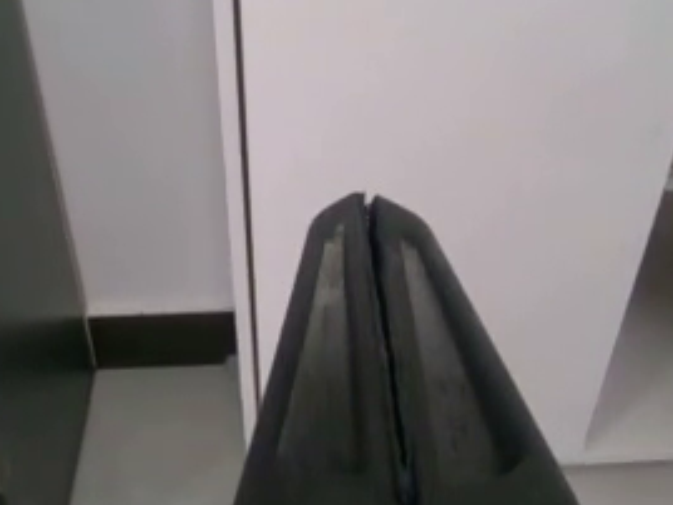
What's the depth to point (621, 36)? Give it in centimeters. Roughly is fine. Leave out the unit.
44
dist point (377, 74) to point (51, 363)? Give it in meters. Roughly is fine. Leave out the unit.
0.45
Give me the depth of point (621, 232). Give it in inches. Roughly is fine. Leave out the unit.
21
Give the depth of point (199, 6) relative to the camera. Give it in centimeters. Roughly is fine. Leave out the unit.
69
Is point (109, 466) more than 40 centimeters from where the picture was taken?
yes
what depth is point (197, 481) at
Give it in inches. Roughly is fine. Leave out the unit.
32
